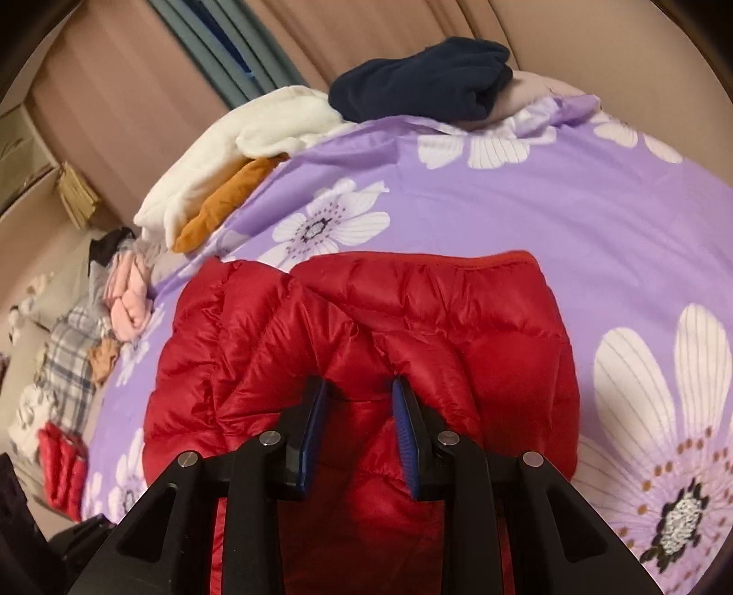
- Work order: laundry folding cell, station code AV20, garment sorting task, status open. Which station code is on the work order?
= The station code is AV20.
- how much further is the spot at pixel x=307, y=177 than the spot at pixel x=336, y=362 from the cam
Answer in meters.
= 0.280
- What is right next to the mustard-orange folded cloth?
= A fluffy white folded fabric is right next to it, resting partly over it.
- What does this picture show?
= A two-jawed black gripper is at a folded red puffy garment on a bed with purple floral bedding, with more folded clothes and fabrics around it.
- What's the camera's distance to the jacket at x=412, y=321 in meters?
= 0.130
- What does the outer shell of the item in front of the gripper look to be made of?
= It looks like a shiny, quilted synthetic fabric such as nylon.
